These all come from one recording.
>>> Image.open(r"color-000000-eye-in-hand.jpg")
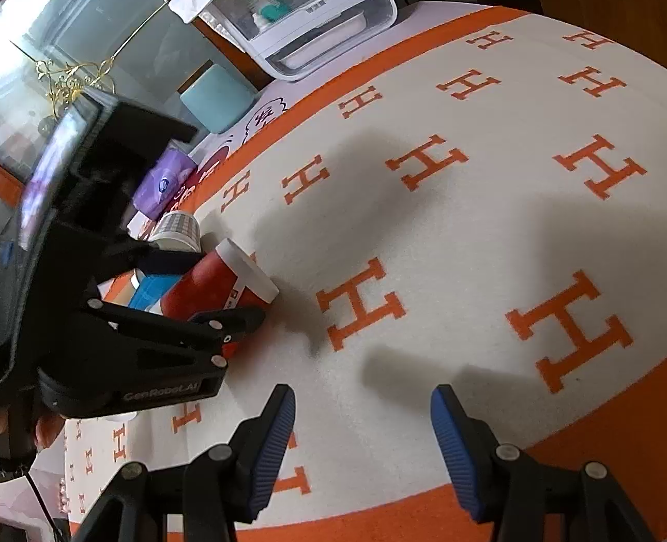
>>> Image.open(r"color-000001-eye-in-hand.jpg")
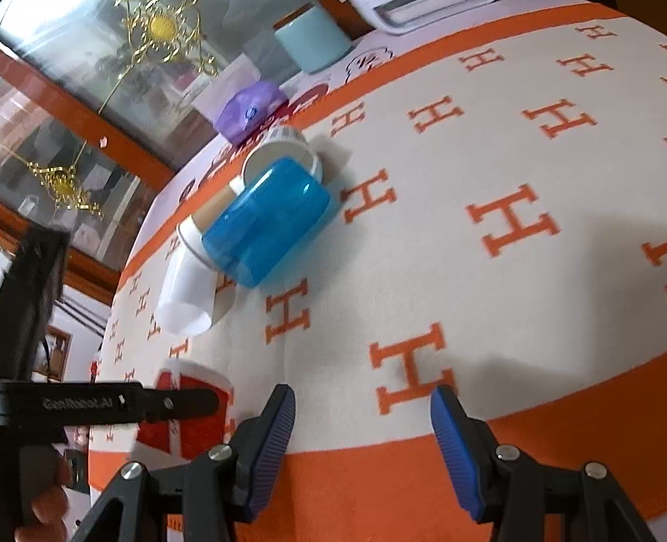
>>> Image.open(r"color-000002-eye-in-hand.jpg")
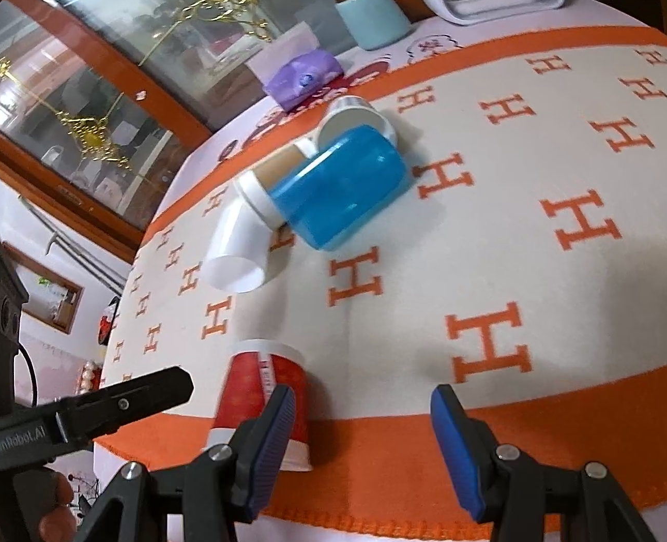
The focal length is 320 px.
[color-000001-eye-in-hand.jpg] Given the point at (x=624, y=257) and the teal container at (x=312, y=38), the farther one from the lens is the teal container at (x=312, y=38).
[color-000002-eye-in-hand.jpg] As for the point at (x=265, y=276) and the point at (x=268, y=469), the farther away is the point at (x=265, y=276).
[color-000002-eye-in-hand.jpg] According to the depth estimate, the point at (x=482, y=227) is 7.8 in from the camera.
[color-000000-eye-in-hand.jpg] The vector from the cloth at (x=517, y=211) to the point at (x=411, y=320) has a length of 3.3 in.
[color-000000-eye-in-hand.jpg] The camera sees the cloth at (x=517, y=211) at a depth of 5.8 in.
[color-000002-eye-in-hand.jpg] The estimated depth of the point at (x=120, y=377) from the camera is 17.2 in.
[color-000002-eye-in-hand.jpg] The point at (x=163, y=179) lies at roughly 49.4 in from the camera.
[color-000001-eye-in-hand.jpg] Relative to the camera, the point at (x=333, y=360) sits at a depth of 7.6 in.
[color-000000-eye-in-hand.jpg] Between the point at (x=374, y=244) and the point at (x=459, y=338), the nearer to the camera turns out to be the point at (x=459, y=338).
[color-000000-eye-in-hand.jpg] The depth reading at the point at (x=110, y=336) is 4.0 in.
